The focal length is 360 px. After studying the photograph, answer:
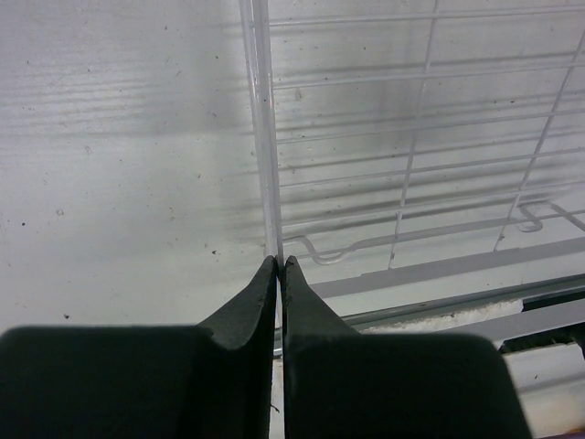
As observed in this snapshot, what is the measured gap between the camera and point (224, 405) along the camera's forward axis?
0.170ft

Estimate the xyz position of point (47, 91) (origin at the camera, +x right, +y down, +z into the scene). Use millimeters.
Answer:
(-125, -65, 175)

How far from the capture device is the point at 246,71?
191 millimetres

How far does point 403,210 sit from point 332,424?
0.260m

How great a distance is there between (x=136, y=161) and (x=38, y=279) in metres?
0.114

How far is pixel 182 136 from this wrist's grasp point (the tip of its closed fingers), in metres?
0.109

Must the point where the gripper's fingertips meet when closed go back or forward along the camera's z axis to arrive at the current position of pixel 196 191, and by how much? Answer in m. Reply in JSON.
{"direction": "forward", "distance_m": 0.078}

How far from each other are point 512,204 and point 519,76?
0.113 meters

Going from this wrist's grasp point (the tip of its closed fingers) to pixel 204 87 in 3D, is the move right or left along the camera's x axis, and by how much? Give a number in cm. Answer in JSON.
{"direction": "left", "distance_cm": 4.2}

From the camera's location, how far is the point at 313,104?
20.9 cm

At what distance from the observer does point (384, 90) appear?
8.43 inches

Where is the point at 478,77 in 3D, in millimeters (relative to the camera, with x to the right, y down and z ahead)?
(114, -91, 222)

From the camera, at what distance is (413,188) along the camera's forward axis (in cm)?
26.4

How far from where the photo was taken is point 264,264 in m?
0.141

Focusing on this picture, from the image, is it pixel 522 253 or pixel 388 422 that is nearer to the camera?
pixel 388 422

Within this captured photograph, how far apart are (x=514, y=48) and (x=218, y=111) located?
7.23 inches

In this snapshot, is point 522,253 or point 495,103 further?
point 522,253

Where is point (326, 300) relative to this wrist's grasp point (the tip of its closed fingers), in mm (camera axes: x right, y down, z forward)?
(33, 45, 169)

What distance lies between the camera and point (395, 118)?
0.745 feet

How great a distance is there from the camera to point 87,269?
242 mm

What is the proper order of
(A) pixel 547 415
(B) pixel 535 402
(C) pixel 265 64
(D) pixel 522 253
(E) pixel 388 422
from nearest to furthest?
(E) pixel 388 422 → (C) pixel 265 64 → (D) pixel 522 253 → (B) pixel 535 402 → (A) pixel 547 415

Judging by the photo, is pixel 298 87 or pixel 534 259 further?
pixel 534 259

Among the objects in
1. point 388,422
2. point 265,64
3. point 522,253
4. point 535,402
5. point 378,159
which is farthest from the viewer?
point 535,402

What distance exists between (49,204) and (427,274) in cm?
29.7

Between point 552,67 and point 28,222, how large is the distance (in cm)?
34.4

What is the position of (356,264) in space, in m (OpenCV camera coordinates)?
(0.048, 0.035, 0.299)

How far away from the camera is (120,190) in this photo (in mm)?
214
